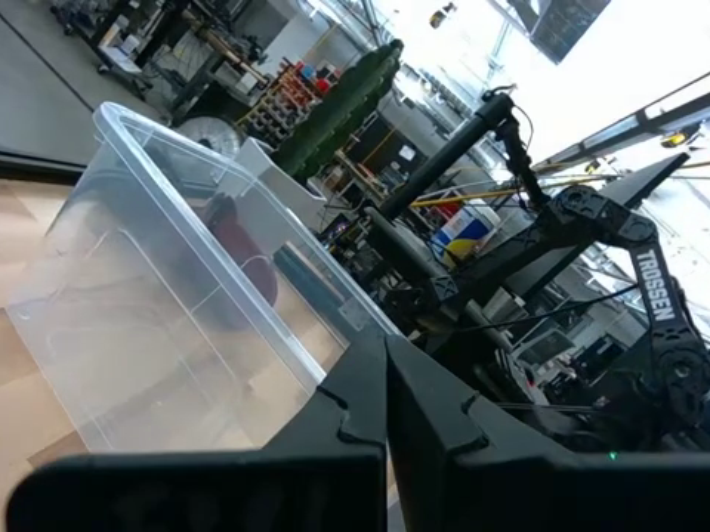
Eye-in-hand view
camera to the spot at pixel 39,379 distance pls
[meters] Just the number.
0.31

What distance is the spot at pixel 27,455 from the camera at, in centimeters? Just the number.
26

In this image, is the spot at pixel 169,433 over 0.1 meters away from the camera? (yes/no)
Yes.

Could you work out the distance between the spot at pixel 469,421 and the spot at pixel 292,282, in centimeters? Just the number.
40

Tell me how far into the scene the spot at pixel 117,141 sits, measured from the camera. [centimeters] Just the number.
27

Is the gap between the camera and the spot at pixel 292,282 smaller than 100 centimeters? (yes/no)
Yes.

